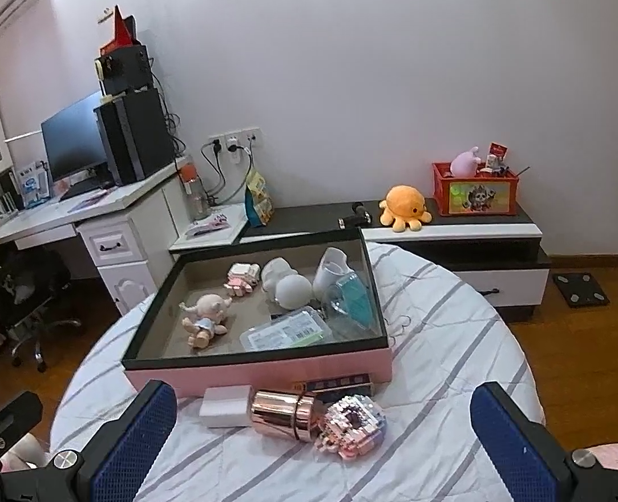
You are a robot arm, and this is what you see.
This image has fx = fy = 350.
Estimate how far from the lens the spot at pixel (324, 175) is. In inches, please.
~60.7 inches.
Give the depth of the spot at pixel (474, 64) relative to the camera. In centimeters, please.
~119.0 centimeters.
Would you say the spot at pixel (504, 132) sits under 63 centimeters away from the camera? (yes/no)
No.
